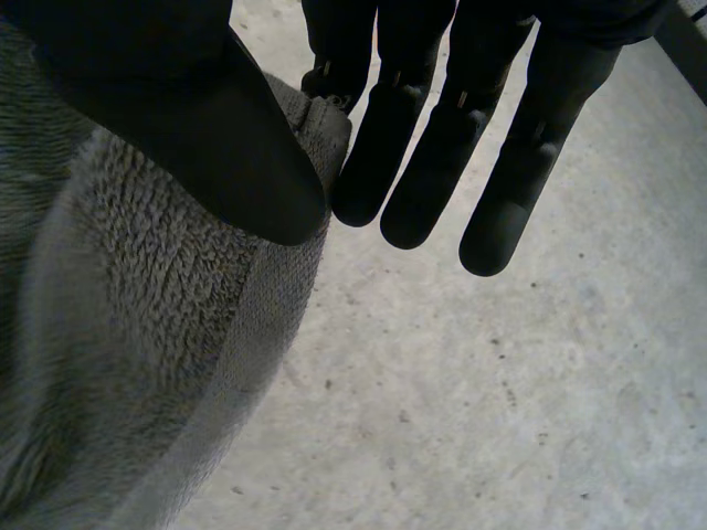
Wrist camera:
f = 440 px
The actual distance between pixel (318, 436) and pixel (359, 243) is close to 24.7 cm.
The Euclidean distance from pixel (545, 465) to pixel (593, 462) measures 8.7 cm.
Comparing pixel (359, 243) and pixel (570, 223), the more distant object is pixel (570, 223).
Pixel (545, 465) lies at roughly 56.8 cm from the camera.
